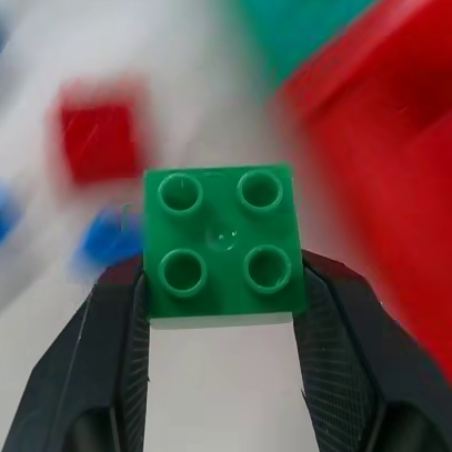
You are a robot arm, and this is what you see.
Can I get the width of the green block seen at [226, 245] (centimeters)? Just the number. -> 3.1
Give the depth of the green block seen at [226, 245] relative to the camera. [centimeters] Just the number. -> 8.7
